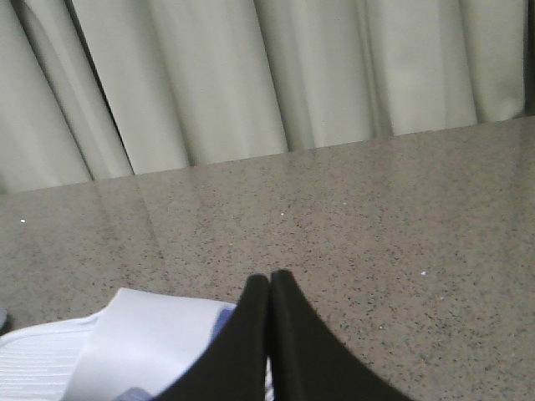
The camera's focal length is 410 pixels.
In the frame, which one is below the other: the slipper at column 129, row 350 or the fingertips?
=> The slipper at column 129, row 350
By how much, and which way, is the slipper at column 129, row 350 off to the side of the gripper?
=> 3.4 in to the left
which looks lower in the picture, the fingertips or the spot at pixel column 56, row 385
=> The spot at pixel column 56, row 385
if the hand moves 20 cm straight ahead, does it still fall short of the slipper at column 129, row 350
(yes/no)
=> No
